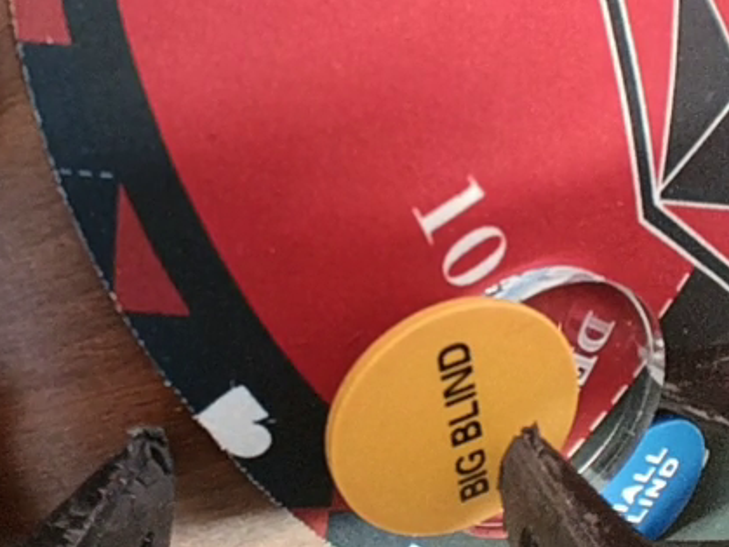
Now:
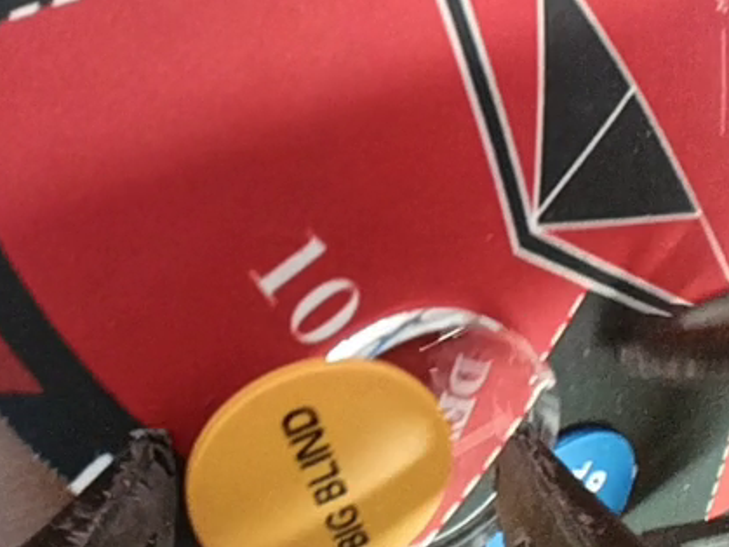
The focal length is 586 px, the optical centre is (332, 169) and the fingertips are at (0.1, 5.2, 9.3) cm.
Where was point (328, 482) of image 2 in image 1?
[467, 422]
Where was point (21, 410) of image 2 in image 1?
[161, 332]
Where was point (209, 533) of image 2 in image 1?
[344, 474]
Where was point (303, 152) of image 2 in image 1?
[472, 101]
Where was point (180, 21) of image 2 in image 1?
out of view
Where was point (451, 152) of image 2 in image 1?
[596, 120]
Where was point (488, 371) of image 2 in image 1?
[610, 332]
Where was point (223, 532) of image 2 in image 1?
[358, 472]
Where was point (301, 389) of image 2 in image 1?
[459, 325]
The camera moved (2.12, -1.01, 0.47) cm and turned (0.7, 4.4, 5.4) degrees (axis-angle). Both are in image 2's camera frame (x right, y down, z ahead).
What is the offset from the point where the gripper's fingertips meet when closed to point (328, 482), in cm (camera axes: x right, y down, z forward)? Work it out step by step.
Match in image 1: (467, 422)
Lens distortion: too large to triangulate
Depth by eye: about 9.0 cm
Right of the camera: about -0.1 cm
Down from the camera: about 5.3 cm
Offset = (right, down, depth) - fingertips = (-0.1, 5.3, 9.0) - (0.1, 5.2, 9.3) = (-0.2, 0.1, -0.3) cm
Between the fingers? yes
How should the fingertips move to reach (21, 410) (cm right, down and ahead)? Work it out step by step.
Match in image 1: (161, 332)
Lens distortion: too large to triangulate
Depth by eye: about 8.7 cm
Right of the camera: about -5.4 cm
Down from the camera: about 4.2 cm
Offset = (right, down, depth) - fingertips = (-5.4, 4.2, 8.7) - (0.1, 5.2, 9.3) = (-5.5, -1.0, -0.6) cm
Between the fingers? no
